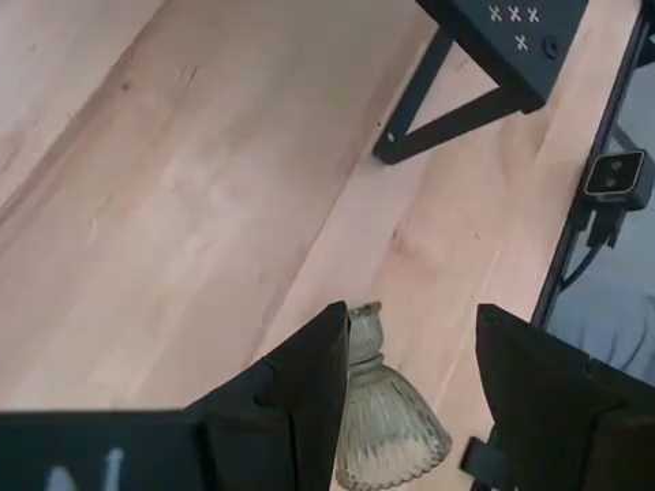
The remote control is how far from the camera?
I don't see a remote control.
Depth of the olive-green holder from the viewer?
9.5 in
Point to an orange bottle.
I can't answer that: there isn't an orange bottle in the photo.
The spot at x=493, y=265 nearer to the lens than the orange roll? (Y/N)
There isn't an orange roll in this view.
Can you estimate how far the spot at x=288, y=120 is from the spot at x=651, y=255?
80.5 in
